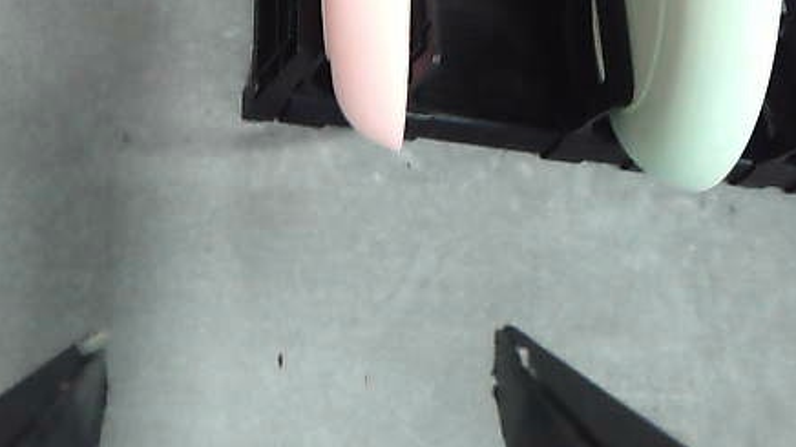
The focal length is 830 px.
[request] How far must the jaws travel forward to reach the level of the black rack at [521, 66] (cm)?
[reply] 35.0
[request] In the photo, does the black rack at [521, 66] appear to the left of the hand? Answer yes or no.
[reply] No.
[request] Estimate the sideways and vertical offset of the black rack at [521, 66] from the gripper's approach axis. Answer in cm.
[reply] right 12.2 / down 4.4
